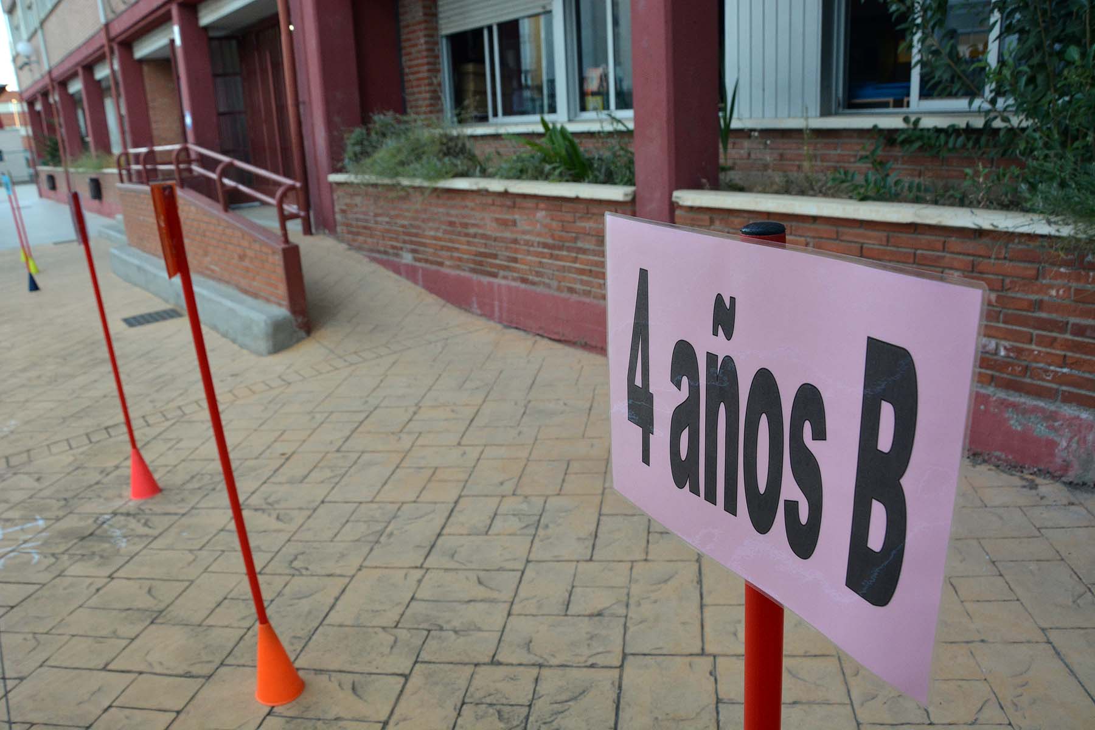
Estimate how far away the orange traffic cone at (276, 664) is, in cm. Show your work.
Opposite edges: (268, 622), (265, 705)
Physical size ≈ 29.7 cm
Size in pixels = √((268 - 265)² + (705 - 622)²) = 83 px
Focal length ≈ 850 px
Depth = focal length · physical size / size in pixels = 850 · 29.7 / 83 = 304.2 cm
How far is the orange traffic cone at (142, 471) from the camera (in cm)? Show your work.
Opposite edges: (138, 449), (137, 500)
Physical size ≈ 29.4 cm
Size in pixels = √((138 - 137)² + (500 - 449)²) = 51 px
Depth = focal length · physical size / size in pixels = 850 · 29.4 / 51 = 490.0 cm
